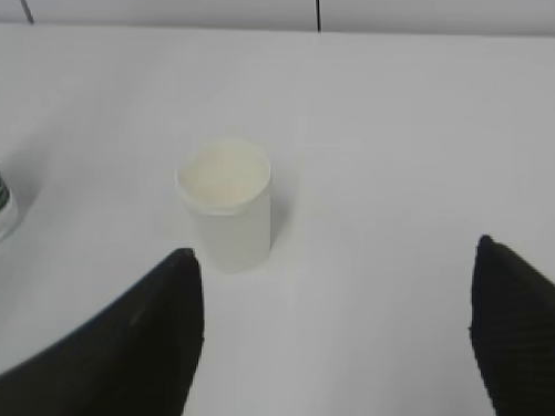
**A card covers exactly one half of the image, right or left. Which half must it be if the bottle near [1, 208] is showing?
[A] left
[B] right**
B

**Relative to the bottle near [1, 208], is the camera's pointing error a rightward one?
[A] yes
[B] no**
A

